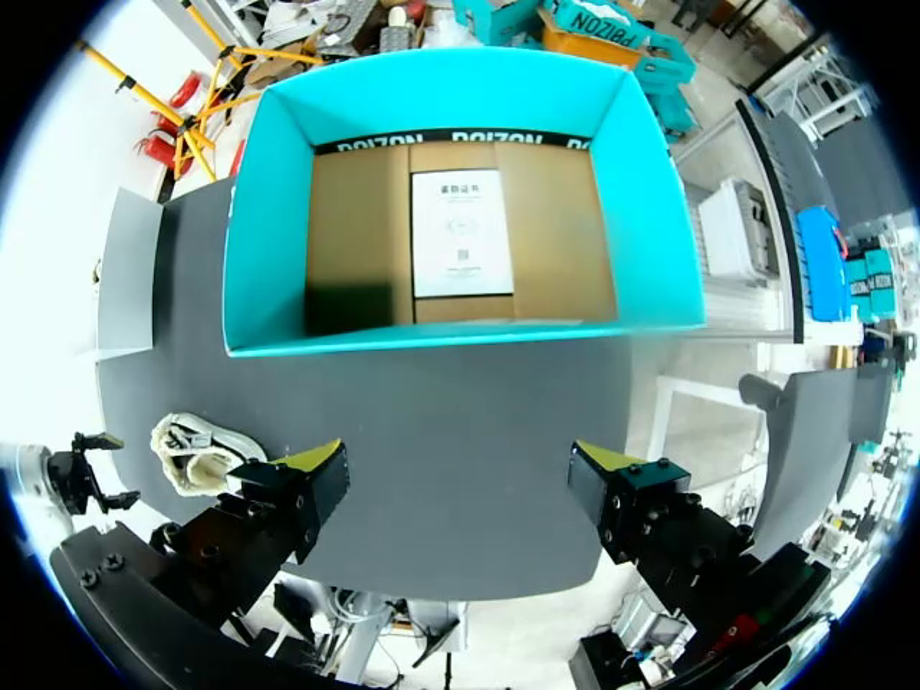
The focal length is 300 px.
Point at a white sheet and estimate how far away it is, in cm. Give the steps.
Location: (460, 230)
Edge pixels: (411, 235), (506, 231)
Apparent size = √((506 − 411)² + (235 − 231)²) = 95 px
Real size ≈ 11.4 cm
Distance from the camera = focal length × real size ÷ apparent size = 300 × 11.4 ÷ 95 = 36.0 cm
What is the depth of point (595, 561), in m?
0.359
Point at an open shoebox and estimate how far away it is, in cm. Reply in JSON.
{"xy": [273, 230], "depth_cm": 26.2}
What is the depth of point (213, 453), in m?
0.318
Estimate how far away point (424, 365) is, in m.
0.350
